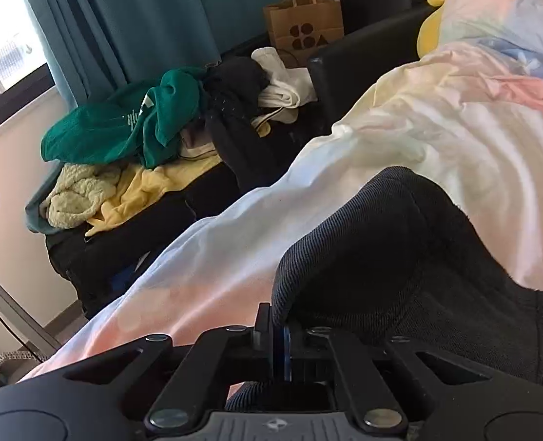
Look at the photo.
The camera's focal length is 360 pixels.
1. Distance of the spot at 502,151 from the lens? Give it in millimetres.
Approximately 246 millimeters
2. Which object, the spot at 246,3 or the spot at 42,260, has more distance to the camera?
The spot at 42,260
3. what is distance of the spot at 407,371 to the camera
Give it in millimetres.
Approximately 76 millimeters
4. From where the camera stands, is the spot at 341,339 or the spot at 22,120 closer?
The spot at 341,339
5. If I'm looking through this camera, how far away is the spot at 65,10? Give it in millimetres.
Approximately 897 millimeters
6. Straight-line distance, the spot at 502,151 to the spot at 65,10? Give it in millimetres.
Approximately 1244 millimeters
